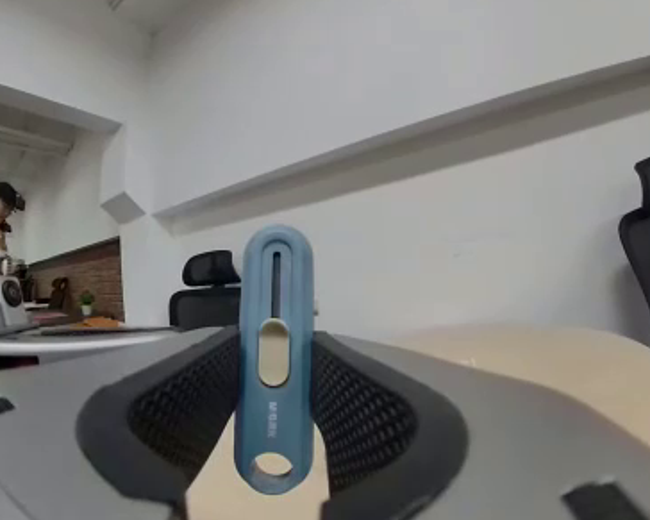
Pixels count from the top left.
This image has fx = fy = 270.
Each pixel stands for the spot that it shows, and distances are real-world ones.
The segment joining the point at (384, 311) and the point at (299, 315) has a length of 1.044 m.
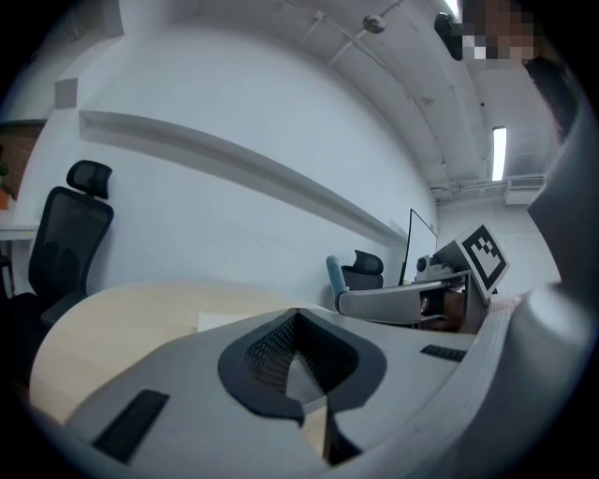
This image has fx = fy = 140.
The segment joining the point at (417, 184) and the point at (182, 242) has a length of 3.033 m.
